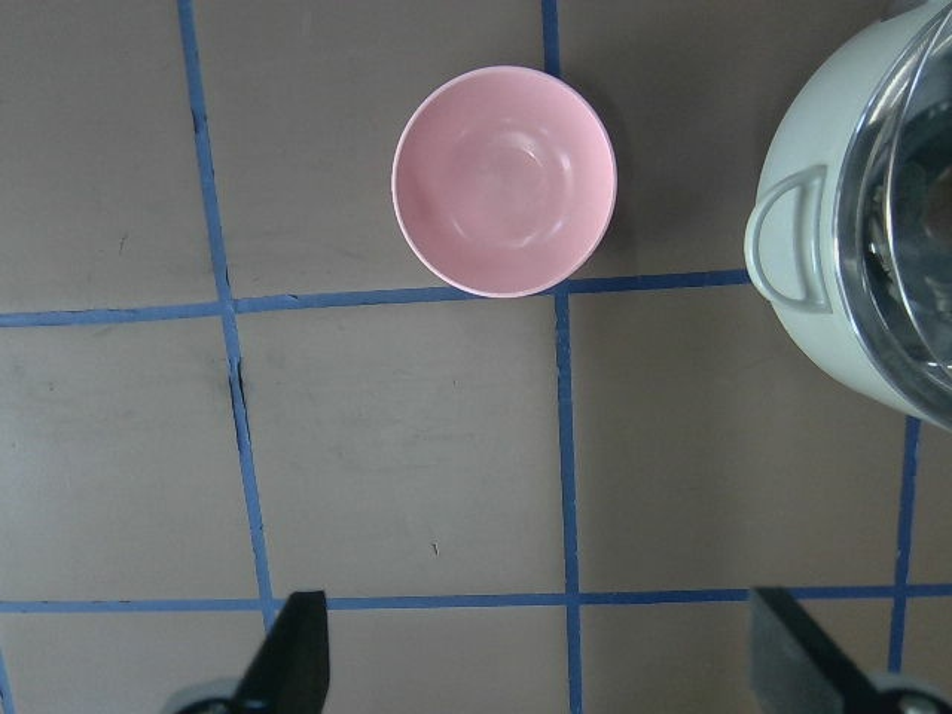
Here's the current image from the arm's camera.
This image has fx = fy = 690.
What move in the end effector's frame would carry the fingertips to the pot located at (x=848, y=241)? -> right 16.7 cm, up 9.6 cm, forward 18.5 cm
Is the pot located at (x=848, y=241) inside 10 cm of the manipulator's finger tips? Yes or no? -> no
